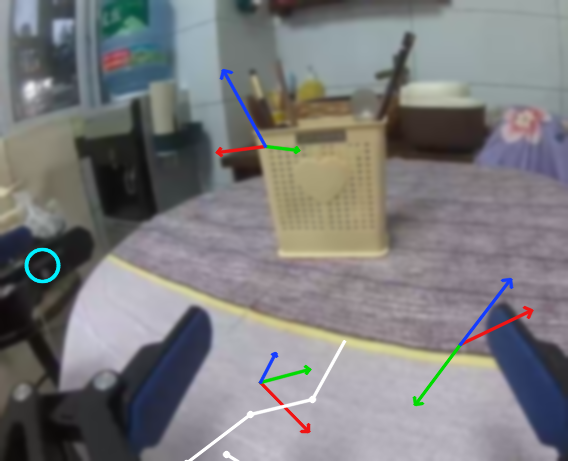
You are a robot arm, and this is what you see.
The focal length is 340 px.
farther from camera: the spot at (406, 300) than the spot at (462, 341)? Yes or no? yes
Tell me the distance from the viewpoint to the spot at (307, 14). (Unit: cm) 122.9 centimetres
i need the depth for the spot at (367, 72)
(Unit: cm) 122.7 centimetres
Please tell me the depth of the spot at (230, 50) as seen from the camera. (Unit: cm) 110.1 centimetres
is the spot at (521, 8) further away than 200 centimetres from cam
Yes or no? no
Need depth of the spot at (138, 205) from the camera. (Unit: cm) 113.3 centimetres
